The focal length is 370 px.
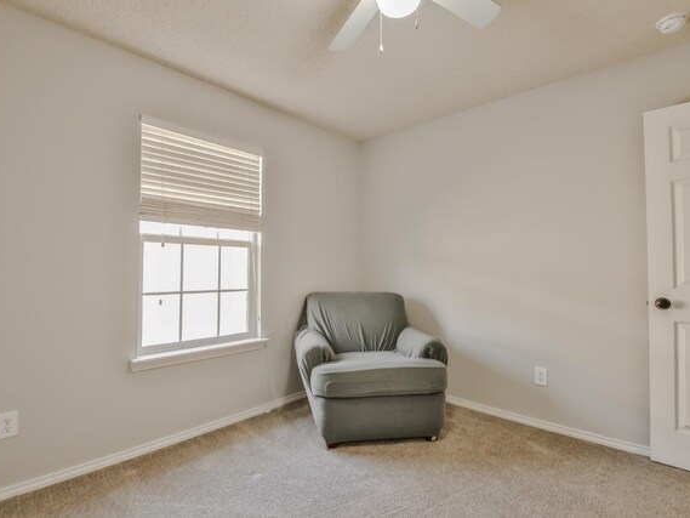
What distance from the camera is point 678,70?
6.87ft

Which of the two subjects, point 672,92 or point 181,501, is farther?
point 672,92

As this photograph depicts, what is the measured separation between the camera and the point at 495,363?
8.95 ft

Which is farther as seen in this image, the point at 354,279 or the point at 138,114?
the point at 354,279

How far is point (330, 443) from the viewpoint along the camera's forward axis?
7.11 ft

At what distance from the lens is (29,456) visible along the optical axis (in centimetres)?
172

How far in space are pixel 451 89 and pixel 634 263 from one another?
1575 mm

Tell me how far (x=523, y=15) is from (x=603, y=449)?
243 cm

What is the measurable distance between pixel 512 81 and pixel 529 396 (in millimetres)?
2124

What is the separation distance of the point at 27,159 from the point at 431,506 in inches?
97.7

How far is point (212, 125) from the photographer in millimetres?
2456

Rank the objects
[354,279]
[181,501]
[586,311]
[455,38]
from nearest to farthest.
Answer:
[181,501] < [455,38] < [586,311] < [354,279]

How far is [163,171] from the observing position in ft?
7.28

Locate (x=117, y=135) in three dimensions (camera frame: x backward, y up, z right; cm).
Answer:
(-203, 69, -128)

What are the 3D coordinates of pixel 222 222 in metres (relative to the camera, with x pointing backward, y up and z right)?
(-2.48, 0.25, -0.84)

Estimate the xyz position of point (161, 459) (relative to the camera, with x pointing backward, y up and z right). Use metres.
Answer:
(-2.03, -1.12, -1.03)

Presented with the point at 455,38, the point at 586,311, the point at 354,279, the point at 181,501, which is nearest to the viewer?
the point at 181,501

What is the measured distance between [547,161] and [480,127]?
566mm

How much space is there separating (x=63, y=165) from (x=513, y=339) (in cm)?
294

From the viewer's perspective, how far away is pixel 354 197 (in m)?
3.55

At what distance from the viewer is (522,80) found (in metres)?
2.45

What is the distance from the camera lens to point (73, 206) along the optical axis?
6.14 feet
